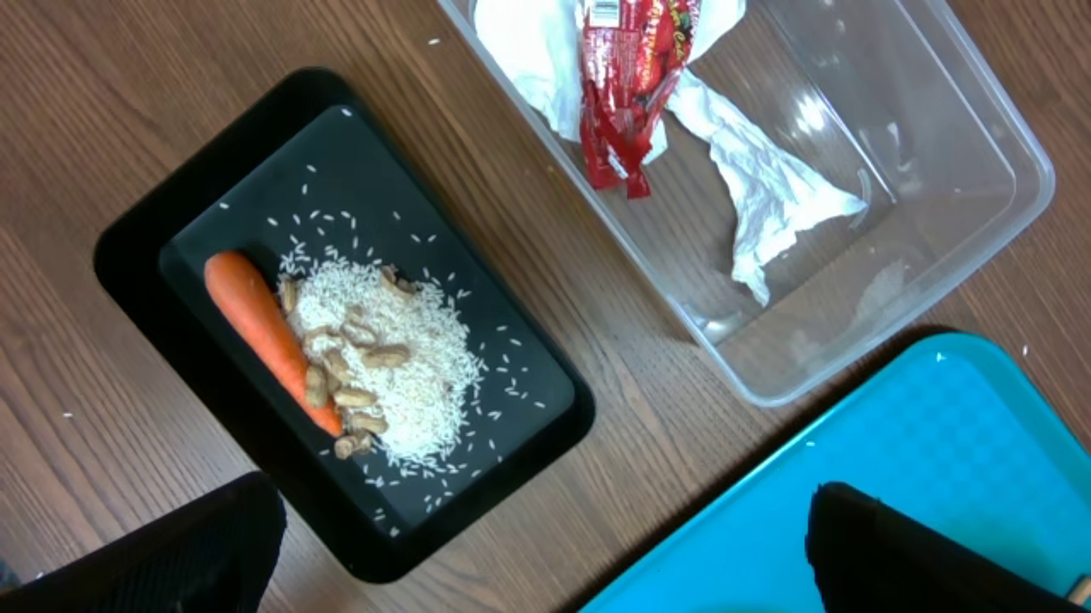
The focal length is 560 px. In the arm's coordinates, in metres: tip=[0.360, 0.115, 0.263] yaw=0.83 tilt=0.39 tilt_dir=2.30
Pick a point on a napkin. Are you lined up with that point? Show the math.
Napkin: pixel (769, 188)
Spot straight below the gripper: (531, 332)
Gap right in the image ≈ 0.143 m
Gap up in the image ≈ 0.091 m
Image right, in the arm's axes = (cos(yaw), sin(yaw)) = (cos(0.83), sin(0.83)) = (0.675, 0.738)
Image up, in the arm's axes = (-sin(yaw), cos(yaw)) = (-0.738, 0.675)
Move = gap right · image right + gap up · image up = 0.143 · (0.675, 0.738) + 0.091 · (-0.738, 0.675) = (0.029, 0.167) m
New position = tip + move = (0.360, 0.115) + (0.029, 0.167) = (0.389, 0.282) m
Distance to move = √(0.029² + 0.167²) = 0.169 m
Lined up (within 0.02 m)? 0.169 ≥ 0.02, so no
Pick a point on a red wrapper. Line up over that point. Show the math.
Red wrapper: pixel (623, 85)
Spot straight below the gripper: (531, 332)
Gap right in the image ≈ 0.052 m
Gap up in the image ≈ 0.146 m
Image right, in the arm's axes = (cos(yaw), sin(yaw)) = (cos(0.83), sin(0.83)) = (0.675, 0.738)
Image up, in the arm's axes = (-sin(yaw), cos(yaw)) = (-0.738, 0.675)
Move = gap right · image right + gap up · image up = 0.052 · (0.675, 0.738) + 0.146 · (-0.738, 0.675) = (-0.073, 0.137) m
New position = tip + move = (0.360, 0.115) + (-0.073, 0.137) = (0.287, 0.252) m
Distance to move = √((-0.073)² + 0.137²) = 0.155 m
Lined up before the move (within 0.02 m)? 0.155 ≥ 0.02, so no
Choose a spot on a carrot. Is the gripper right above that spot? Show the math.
Carrot: pixel (265, 324)
Spot straight below the gripper: (531, 332)
Gap right in the image ≈ -0.165 m
Gap up in the image ≈ 0.006 m
Image right, in the arm's axes = (cos(yaw), sin(yaw)) = (cos(0.83), sin(0.83)) = (0.675, 0.738)
Image up, in the arm's axes = (-sin(yaw), cos(yaw)) = (-0.738, 0.675)
Move = gap right · image right + gap up · image up = -0.165 · (0.675, 0.738) + 0.006 · (-0.738, 0.675) = (-0.116, -0.118) m
New position = tip + move = (0.360, 0.115) + (-0.116, -0.118) = (0.244, -0.003) m
Distance to move = √((-0.116)² + (-0.118)²) = 0.165 m
Lined up (within 0.02 m)? 0.165 ≥ 0.02, so no
